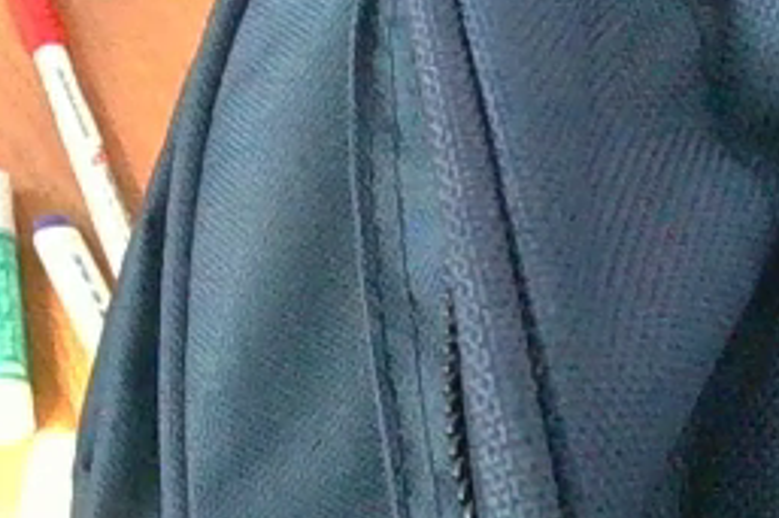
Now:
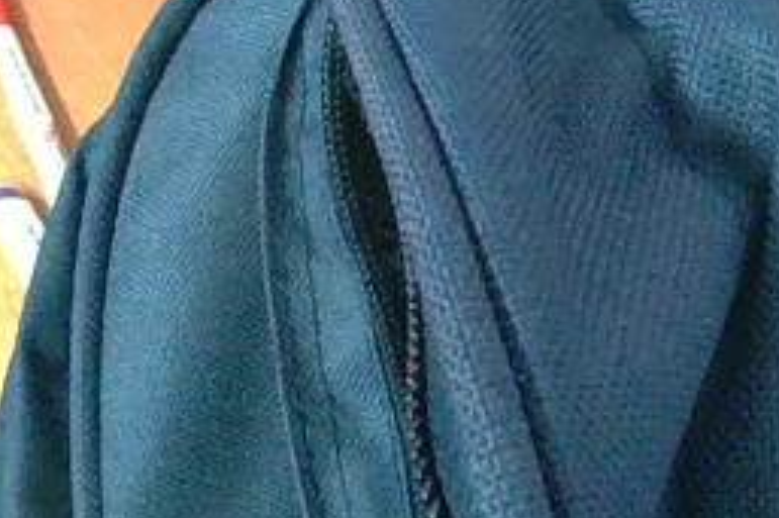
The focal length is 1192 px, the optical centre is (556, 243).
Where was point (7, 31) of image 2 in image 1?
[58, 50]
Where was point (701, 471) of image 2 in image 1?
moved
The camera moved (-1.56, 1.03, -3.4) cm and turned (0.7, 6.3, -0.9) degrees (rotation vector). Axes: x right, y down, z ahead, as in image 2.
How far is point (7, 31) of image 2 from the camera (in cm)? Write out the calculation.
In image 1: (58, 50)
Lens distortion: small
With the camera's turn undone = (58, 50) rotated by (-0.7, -6.3, 0.9) degrees = (-100, 46)
Shift in x = -100 - 7 = -107 px
Pixels from centre = -100 - 556 = -656 px
Depth = (focal length * move right - pixels from centre * move ahead) / shift = (1192 * (-1.56) - (-656) * (-3.4)) / (-107) = (-1859.52 - 2230.4) / (-107) = -4089.92 / (-107) = 38.2 cm
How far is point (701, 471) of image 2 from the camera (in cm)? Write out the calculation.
In image 1: it moved, so can't triangulate
Depth by eye: about 11.9 cm
